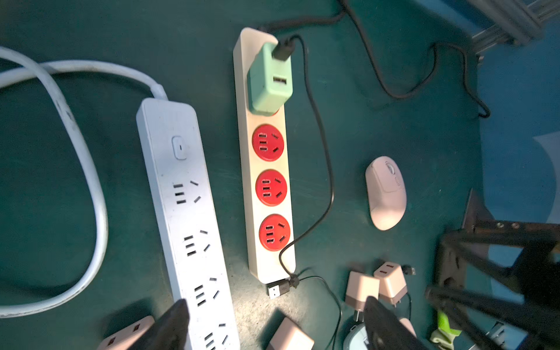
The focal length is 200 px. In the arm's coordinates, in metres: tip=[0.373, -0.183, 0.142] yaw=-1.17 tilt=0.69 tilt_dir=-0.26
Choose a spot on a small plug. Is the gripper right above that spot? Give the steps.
Small plug: pixel (277, 288)
Where the gripper would land: (222, 248)
Error right in the picture ~ 0.062 m
Error up in the picture ~ -0.048 m
Picture right, in the arm's axes = (cos(yaw), sin(yaw)) = (cos(-1.17), sin(-1.17)) = (0.390, -0.921)
Picture up, in the arm's axes = (-sin(yaw), cos(yaw)) = (0.921, 0.390)
Move = error right * picture right + error up * picture up = 0.062 * (0.390, -0.921) + (-0.048) * (0.921, 0.390) = (-0.020, -0.076) m
New position = tip + move = (0.373, -0.183) + (-0.020, -0.076) = (0.353, -0.259) m
Distance to move = sqrt((-0.020)**2 + (-0.076)**2) = 0.079 m
Lined up (within 0.02 m)? 0.079 >= 0.02, so no
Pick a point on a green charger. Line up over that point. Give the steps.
Green charger: pixel (269, 75)
Where the gripper would land: (222, 248)
Error right in the picture ~ 0.019 m
Error up in the picture ~ 0.140 m
Picture right, in the arm's axes = (cos(yaw), sin(yaw)) = (cos(-1.17), sin(-1.17)) = (0.390, -0.921)
Picture up, in the arm's axes = (-sin(yaw), cos(yaw)) = (0.921, 0.390)
Move = error right * picture right + error up * picture up = 0.019 * (0.390, -0.921) + 0.140 * (0.921, 0.390) = (0.136, 0.037) m
New position = tip + move = (0.373, -0.183) + (0.136, 0.037) = (0.509, -0.146) m
Distance to move = sqrt(0.136**2 + 0.037**2) = 0.141 m
Lined up to begin with (within 0.02 m)? 0.141 >= 0.02, so no
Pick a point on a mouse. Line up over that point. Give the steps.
Mouse: pixel (383, 176)
Where the gripper would land: (222, 248)
Error right in the picture ~ 0.224 m
Error up in the picture ~ 0.080 m
Picture right, in the arm's axes = (cos(yaw), sin(yaw)) = (cos(-1.17), sin(-1.17)) = (0.390, -0.921)
Picture up, in the arm's axes = (-sin(yaw), cos(yaw)) = (0.921, 0.390)
Move = error right * picture right + error up * picture up = 0.224 * (0.390, -0.921) + 0.080 * (0.921, 0.390) = (0.161, -0.175) m
New position = tip + move = (0.373, -0.183) + (0.161, -0.175) = (0.534, -0.358) m
Distance to move = sqrt(0.161**2 + (-0.175)**2) = 0.238 m
Lined up to begin with (within 0.02 m)? 0.238 >= 0.02, so no
